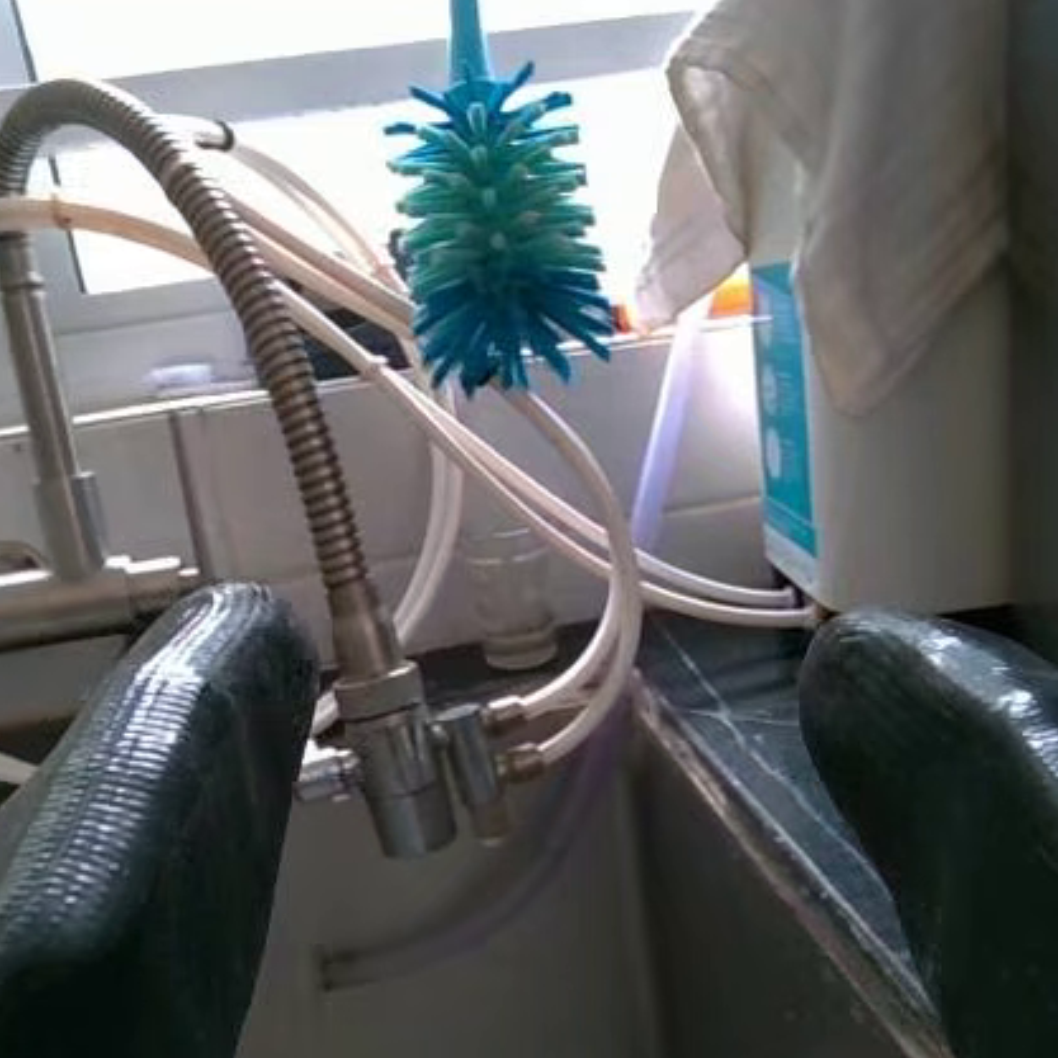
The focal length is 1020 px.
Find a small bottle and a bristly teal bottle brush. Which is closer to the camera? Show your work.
Small bottle: at (508, 564), depth ≈ 41.7 cm
Bristly teal bottle brush: at (503, 267), depth ≈ 27.5 cm
Comparison: 27.5 < 41.7
Closer: bristly teal bottle brush
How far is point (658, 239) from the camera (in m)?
0.423
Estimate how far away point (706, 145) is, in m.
0.348
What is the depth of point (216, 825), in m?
0.071
